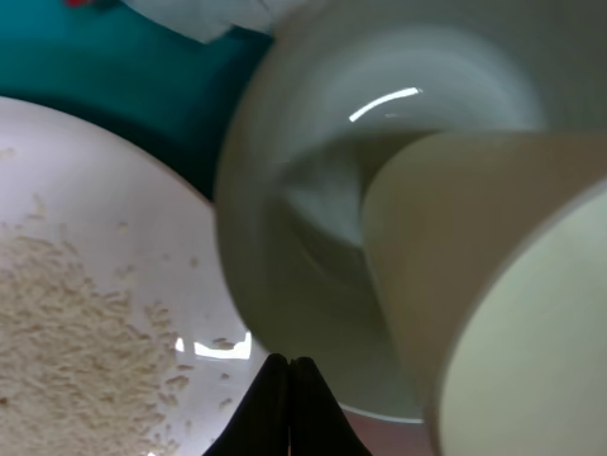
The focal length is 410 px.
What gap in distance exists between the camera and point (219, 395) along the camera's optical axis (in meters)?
0.16

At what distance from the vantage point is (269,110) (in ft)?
0.42

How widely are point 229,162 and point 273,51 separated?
0.04 m

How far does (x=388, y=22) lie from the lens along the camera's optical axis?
121 millimetres

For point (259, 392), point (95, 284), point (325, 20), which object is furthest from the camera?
point (95, 284)

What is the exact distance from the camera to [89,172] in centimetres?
12.9

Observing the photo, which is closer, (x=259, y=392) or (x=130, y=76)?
(x=259, y=392)

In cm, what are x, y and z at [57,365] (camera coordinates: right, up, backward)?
(-9.2, -5.1, -14.9)

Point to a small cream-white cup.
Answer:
[517,279]

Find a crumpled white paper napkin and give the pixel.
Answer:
(189, 15)

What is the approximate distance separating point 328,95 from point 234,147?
3.4 cm

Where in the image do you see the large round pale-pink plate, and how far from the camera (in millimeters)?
(75, 165), 127 millimeters

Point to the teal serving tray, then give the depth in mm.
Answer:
(12,51), 119 mm

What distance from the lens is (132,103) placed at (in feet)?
0.41

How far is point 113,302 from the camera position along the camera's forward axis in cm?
14.4

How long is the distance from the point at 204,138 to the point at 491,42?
0.10 meters

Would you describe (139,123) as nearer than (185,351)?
Yes

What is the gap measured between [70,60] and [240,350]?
0.11 m

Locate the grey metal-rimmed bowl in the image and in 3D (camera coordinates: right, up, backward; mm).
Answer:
[392, 114], at (29, 37, -134)

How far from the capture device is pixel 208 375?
0.512ft

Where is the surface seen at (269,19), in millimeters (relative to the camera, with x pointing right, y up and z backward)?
(-10, 62, -121)

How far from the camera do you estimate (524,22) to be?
5.02 inches
